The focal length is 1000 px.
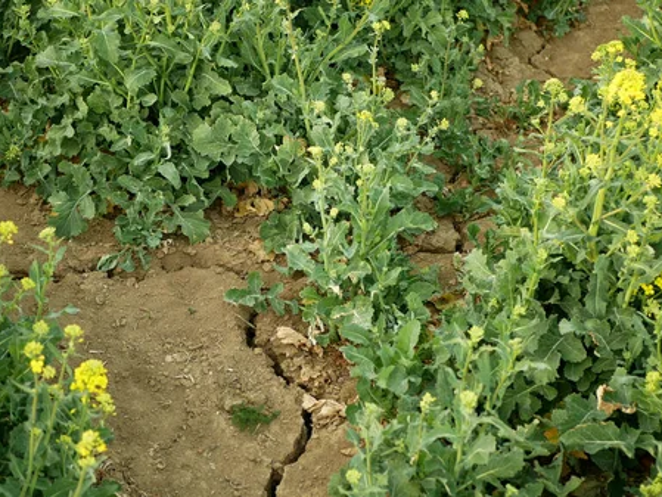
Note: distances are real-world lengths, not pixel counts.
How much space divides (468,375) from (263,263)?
1353mm

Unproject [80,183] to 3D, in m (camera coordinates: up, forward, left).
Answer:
(0.30, 4.65, 1.16)

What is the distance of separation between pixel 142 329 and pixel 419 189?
1.37 m

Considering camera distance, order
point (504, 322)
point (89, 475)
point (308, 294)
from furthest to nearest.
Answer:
point (308, 294)
point (504, 322)
point (89, 475)

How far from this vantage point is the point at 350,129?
15.7 feet

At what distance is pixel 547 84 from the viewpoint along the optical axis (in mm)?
3977

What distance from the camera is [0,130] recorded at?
4843 mm

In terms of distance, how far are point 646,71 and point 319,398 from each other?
2.40m

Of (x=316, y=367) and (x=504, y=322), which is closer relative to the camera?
(x=504, y=322)

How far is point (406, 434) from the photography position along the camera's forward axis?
3.53m

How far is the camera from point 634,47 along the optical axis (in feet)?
17.9

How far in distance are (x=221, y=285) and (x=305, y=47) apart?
49.6 inches

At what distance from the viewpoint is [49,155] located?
4.71m

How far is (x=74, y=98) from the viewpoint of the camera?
188 inches

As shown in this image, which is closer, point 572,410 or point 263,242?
point 572,410

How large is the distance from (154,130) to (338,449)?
1.75 m

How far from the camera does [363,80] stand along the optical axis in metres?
5.04

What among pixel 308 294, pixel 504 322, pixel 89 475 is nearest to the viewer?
pixel 89 475

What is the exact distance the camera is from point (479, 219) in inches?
197

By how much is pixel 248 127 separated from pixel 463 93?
127cm

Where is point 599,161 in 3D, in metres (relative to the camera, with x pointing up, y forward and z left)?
(0.33, 3.73, -1.00)

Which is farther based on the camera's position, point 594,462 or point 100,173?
point 100,173

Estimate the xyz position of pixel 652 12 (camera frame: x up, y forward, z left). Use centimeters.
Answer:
(123, 522, -168)
